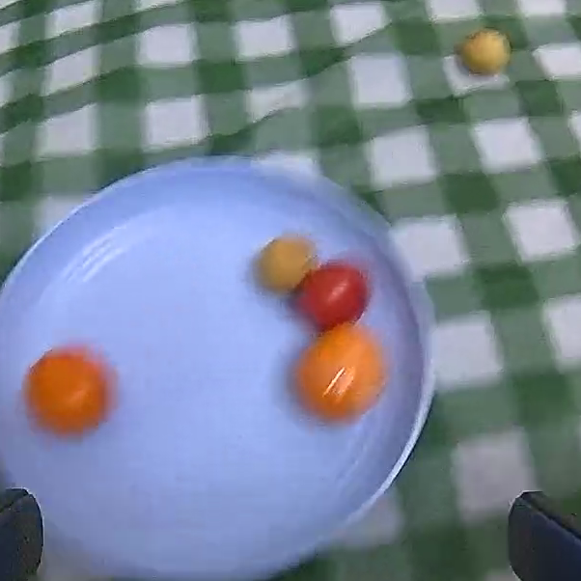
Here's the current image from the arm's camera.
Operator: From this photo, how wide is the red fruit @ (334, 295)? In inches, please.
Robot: About 1.2 in.
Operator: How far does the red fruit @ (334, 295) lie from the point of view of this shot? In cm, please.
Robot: Somewhere near 31.0 cm.
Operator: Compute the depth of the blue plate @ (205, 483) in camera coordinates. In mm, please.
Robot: Approximately 297 mm.
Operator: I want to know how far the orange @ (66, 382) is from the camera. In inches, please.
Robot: It's 11.5 in away.
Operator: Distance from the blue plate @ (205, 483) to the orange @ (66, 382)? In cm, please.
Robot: Close to 7.2 cm.
